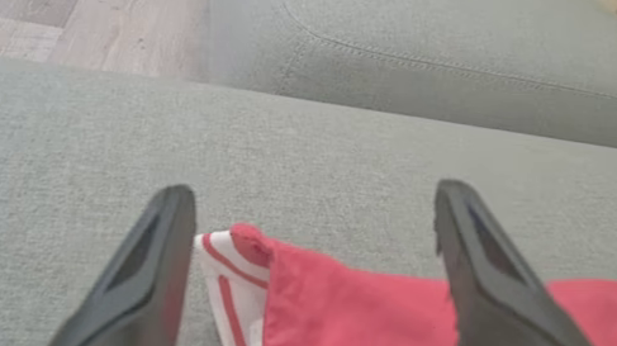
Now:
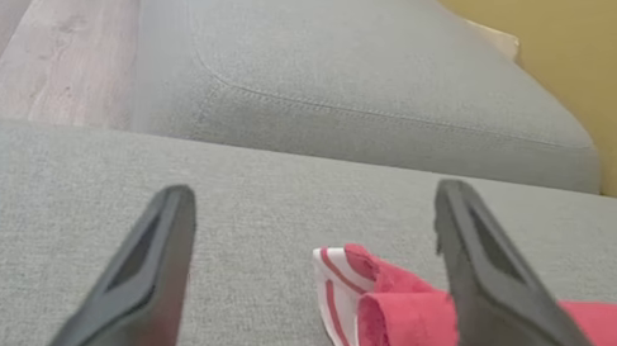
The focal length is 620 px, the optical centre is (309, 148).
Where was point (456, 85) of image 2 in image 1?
[563, 41]
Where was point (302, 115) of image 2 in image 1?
[397, 71]
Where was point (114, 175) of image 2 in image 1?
[217, 135]
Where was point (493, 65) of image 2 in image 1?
[599, 19]
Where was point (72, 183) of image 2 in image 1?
[174, 142]
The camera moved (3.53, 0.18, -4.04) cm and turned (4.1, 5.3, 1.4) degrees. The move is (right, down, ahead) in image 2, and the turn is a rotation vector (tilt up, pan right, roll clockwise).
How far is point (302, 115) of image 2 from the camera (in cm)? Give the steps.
Same point in image 1: (397, 71)
Lens distortion: small
With the camera's turn undone = (397, 71) rotated by (-4.1, -5.3, -1.4) degrees = (337, 115)
Parallax in x = 337 - 302 = 35 px
Pixels from centre = 337 - 309 = 28 px
Depth = (focal length · move right - pixels from centre · move ahead) / parallax = (620 · 3.53 - 28 · (-4.04)) / 35 = (2188.6 - (-113.12)) / 35 = 2301.72 / 35 = 65.8 cm
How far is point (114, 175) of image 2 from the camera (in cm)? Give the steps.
Same point in image 1: (217, 135)
Lens distortion: small
With the camera's turn undone = (217, 135) rotated by (-4.1, -5.3, -1.4) degrees = (157, 183)
Parallax in x = 157 - 114 = 43 px
Pixels from centre = 157 - 309 = -152 px
Depth = (focal length · move right - pixels from centre · move ahead) / parallax = (620 · 3.53 - (-152) · (-4.04)) / 43 = (2188.6 - 614.08) / 43 = 1574.52 / 43 = 36.6 cm
